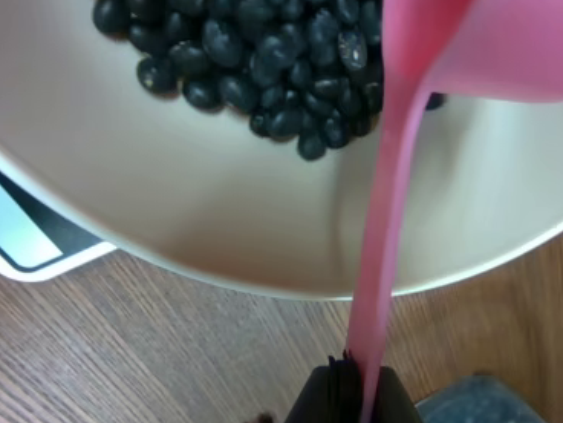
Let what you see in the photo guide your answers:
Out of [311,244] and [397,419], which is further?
[311,244]

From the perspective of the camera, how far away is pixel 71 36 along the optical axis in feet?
0.360

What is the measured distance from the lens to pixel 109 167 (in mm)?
97

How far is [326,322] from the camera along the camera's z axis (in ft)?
0.813

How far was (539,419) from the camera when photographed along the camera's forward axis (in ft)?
0.836

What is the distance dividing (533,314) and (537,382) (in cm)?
6.7

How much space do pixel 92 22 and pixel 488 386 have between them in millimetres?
276

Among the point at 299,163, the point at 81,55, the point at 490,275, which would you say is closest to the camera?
the point at 81,55

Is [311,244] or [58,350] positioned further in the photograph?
[58,350]

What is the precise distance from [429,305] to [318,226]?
0.160 m

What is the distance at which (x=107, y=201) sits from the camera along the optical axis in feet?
0.297

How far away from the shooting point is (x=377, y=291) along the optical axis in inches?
3.34

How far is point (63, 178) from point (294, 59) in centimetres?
6.1

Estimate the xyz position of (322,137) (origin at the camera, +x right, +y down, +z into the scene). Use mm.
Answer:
(12, -21, 140)

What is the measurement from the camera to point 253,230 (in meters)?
0.112

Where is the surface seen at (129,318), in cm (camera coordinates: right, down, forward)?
(-6.3, 4.5, 22.3)

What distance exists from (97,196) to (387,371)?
5.8 centimetres

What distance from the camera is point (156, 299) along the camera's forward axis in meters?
0.221

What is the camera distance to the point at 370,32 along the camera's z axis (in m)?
0.122

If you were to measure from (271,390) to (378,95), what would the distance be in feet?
0.587

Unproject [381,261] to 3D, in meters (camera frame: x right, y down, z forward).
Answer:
(0.018, 0.009, 0.085)

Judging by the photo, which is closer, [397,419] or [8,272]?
[397,419]

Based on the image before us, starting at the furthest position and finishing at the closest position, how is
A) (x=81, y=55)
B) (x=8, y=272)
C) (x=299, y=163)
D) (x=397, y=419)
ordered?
1. (x=8, y=272)
2. (x=299, y=163)
3. (x=81, y=55)
4. (x=397, y=419)
